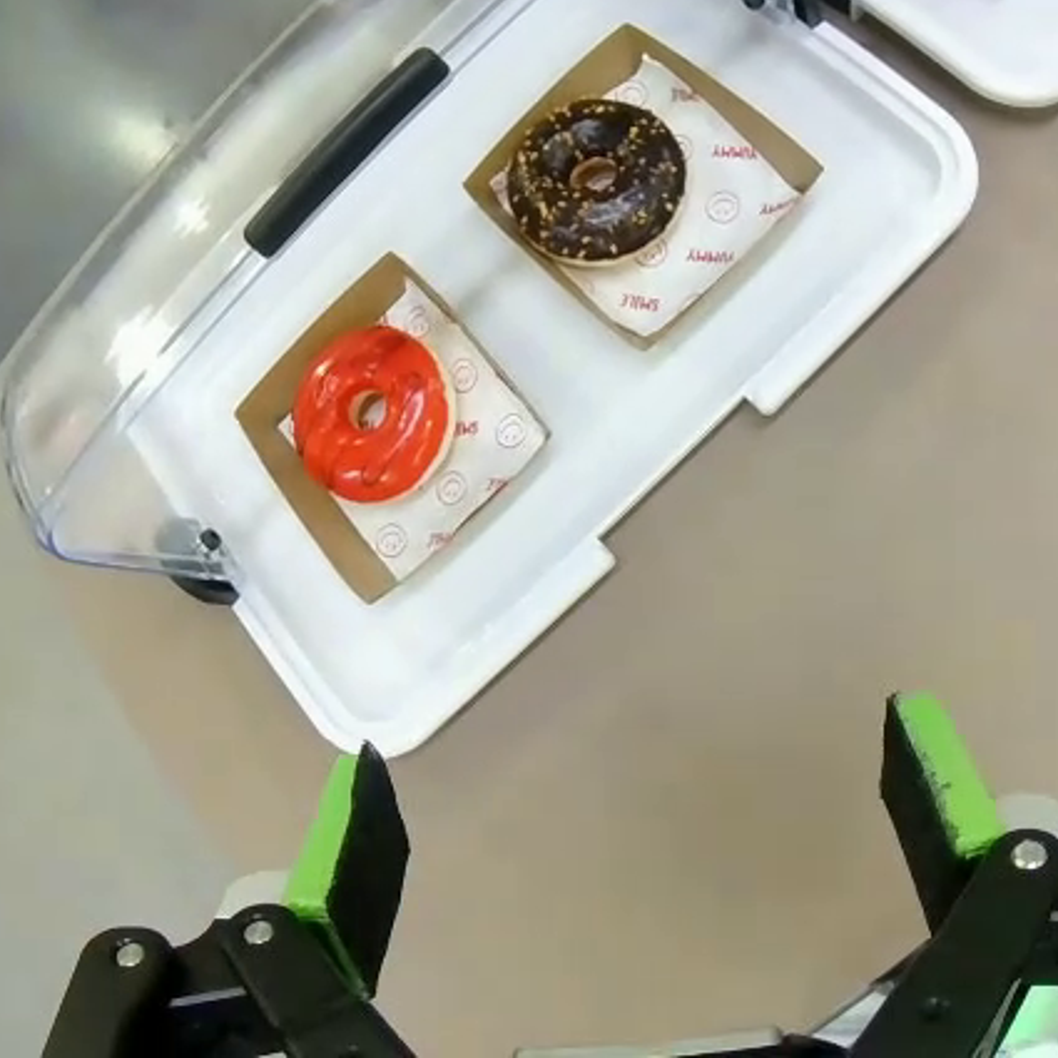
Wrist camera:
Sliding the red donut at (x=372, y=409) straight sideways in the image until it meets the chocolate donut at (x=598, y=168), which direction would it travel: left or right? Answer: right
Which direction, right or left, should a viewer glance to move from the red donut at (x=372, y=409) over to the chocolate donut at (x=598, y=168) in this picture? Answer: right
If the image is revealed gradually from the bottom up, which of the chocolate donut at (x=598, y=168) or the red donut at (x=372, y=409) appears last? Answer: the chocolate donut
